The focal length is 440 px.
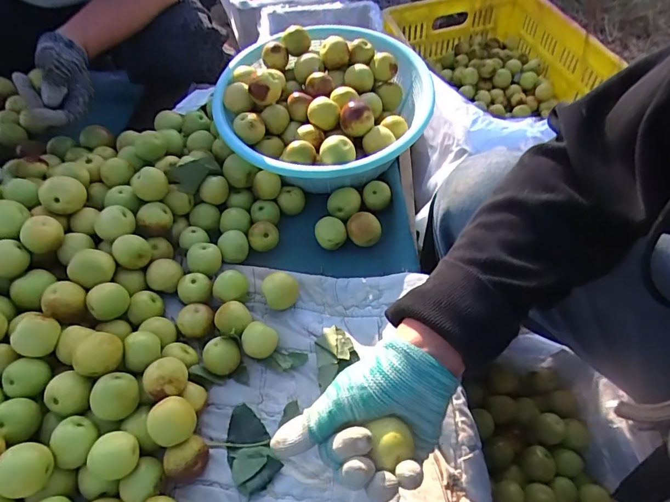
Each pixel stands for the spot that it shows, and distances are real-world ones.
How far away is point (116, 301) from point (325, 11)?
3.308ft

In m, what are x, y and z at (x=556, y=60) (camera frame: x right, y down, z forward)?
(0.499, -0.430, 0.988)

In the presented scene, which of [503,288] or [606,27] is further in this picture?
[606,27]

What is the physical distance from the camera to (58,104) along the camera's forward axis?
0.567 metres

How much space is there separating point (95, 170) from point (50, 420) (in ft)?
0.903

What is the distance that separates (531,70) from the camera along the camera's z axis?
101.9 centimetres

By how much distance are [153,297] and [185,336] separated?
5.6 cm

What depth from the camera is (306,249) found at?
1.666 ft

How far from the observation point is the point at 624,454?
499 mm

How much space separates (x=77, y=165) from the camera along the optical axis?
0.495m

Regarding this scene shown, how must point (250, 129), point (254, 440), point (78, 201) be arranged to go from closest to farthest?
point (254, 440) → point (78, 201) → point (250, 129)

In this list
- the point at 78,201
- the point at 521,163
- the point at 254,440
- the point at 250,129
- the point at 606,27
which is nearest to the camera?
the point at 521,163

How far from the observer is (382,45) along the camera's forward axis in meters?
0.592

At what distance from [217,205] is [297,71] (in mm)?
204

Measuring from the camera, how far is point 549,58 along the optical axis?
1.004 metres

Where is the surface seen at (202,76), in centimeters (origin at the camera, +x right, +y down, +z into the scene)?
(-20.9, -27.5, 69.1)

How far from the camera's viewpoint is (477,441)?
1.255 ft

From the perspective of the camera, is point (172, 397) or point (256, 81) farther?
point (256, 81)

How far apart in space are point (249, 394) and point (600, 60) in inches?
37.44

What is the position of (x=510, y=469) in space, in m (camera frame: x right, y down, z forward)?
(0.213, 0.266, 0.534)

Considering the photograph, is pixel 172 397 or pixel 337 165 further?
pixel 337 165

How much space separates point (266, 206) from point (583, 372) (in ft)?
1.469

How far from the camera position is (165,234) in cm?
48.9
